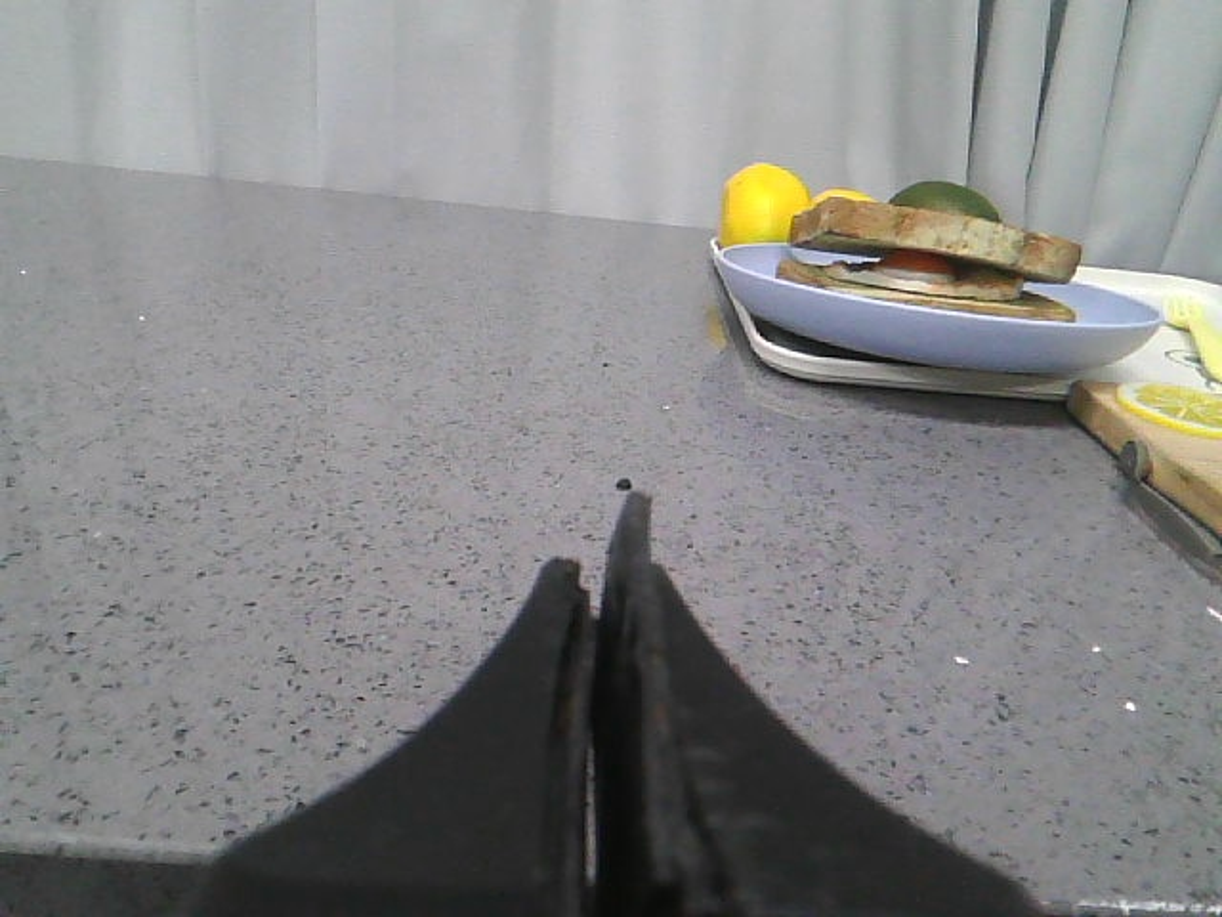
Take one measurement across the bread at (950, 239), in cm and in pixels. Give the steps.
Real size ~ 14.5 cm
Edge pixels: (793, 218), (1079, 258)
Size in pixels = sqrt((1079 - 793)**2 + (258 - 218)**2) = 289 px
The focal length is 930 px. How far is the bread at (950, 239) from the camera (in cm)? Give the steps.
Distance = focal length * real size / size in pixels = 930 * 14.5 / 289 = 46.7 cm
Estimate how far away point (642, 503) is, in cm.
14.6
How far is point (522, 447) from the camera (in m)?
0.363
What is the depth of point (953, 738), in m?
0.236
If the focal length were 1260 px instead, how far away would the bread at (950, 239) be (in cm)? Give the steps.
Distance = focal length * real size / size in pixels = 1260 * 14.5 / 289 = 63.2 cm
